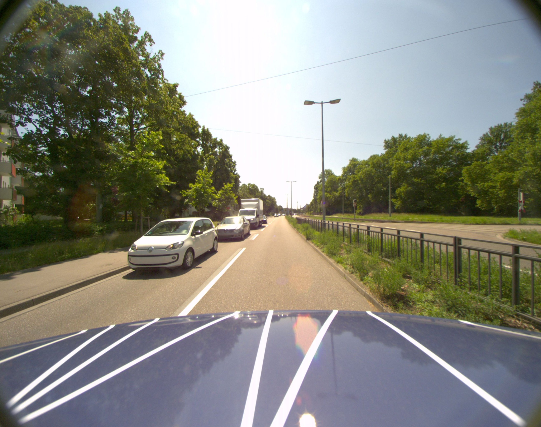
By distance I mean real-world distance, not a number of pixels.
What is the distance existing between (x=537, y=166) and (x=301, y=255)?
153 feet

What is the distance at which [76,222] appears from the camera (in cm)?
1136

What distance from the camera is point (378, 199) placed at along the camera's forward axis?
195 feet

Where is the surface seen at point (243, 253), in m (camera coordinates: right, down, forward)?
(-1.19, 1.61, 8.20)

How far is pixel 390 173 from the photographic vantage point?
6200cm

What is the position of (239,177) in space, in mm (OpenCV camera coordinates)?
(-7246, -8567, 43246)

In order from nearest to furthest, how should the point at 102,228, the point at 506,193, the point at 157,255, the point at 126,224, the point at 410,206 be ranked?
the point at 157,255
the point at 102,228
the point at 126,224
the point at 506,193
the point at 410,206

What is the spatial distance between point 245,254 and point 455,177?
6197 centimetres

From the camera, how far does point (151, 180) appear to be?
33.3 ft

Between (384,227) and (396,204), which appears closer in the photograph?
(384,227)

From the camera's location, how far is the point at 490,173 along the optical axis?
125ft

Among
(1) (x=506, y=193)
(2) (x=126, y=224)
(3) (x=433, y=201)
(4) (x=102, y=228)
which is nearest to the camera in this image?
(4) (x=102, y=228)

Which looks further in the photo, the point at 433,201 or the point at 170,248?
the point at 433,201

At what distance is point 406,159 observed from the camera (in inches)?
2167

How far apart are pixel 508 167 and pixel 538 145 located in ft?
27.4

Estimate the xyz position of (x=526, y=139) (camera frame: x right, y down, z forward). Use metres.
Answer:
(45.68, -13.68, 34.06)

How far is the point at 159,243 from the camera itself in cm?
534

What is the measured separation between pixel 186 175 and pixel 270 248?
18625 millimetres

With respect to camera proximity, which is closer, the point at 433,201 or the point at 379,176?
the point at 433,201

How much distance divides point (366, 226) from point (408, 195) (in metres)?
38.2

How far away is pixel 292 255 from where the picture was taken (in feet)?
24.3

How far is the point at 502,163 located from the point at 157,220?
178ft

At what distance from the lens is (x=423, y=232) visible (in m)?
14.7
